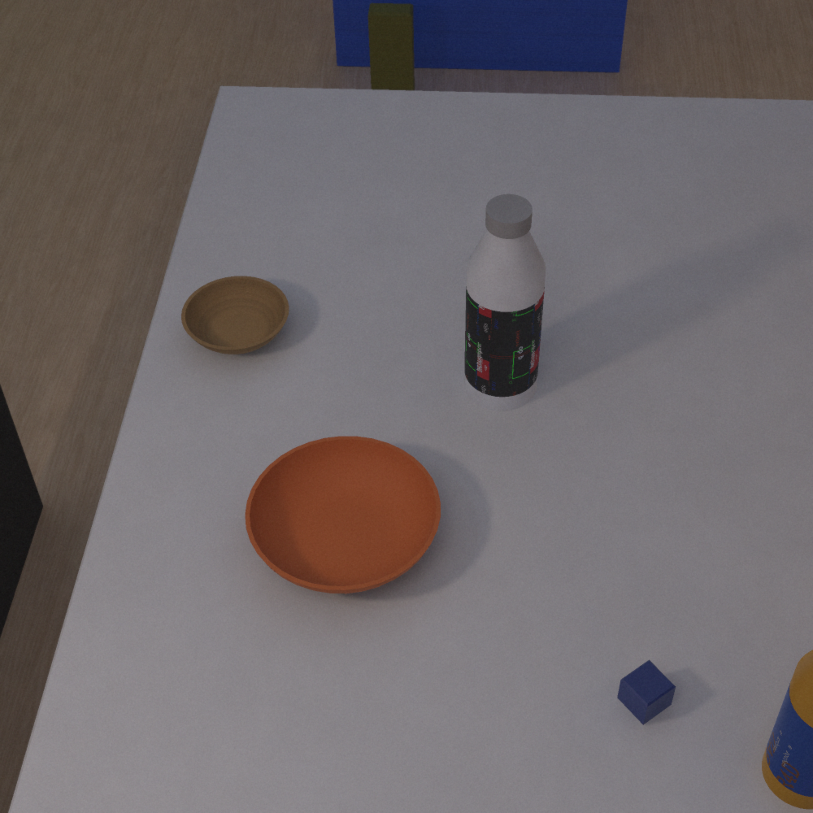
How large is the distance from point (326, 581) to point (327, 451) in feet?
0.321

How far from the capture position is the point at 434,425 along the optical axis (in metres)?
0.948

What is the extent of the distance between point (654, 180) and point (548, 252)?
13.5 centimetres

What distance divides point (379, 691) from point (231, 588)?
0.406 feet

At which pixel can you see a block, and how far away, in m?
[645, 692], 0.772 m

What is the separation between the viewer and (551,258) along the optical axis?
1069mm

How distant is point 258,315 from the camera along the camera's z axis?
102.4 cm

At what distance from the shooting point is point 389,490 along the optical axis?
2.940 ft

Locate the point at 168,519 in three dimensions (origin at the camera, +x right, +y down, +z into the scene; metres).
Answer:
(-0.161, 0.076, 0.895)

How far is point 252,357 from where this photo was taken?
0.998m

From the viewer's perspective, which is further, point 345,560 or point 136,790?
point 345,560

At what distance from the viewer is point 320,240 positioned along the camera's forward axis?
3.576ft

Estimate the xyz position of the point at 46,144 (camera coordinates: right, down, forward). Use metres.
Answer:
(-0.633, -0.461, 2.322)

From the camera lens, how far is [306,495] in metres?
0.897

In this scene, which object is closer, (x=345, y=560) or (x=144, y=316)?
(x=345, y=560)

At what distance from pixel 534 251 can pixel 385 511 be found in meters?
0.200

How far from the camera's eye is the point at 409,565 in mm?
826

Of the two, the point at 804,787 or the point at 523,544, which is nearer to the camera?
the point at 804,787

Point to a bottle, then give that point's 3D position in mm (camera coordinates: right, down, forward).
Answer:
(504, 308), at (65, -65, 882)
